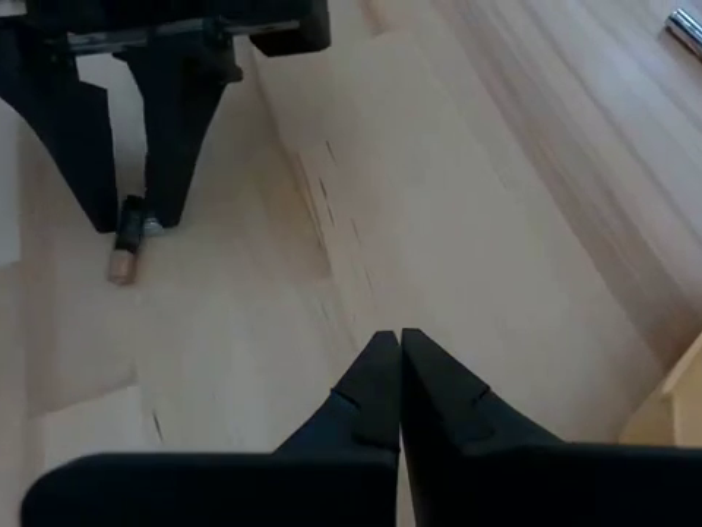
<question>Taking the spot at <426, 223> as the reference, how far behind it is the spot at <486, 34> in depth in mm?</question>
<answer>54</answer>
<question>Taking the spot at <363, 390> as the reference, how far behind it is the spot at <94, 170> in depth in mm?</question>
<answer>138</answer>
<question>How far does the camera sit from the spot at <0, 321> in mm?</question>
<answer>209</answer>
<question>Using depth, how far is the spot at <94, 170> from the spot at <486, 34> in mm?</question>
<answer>224</answer>
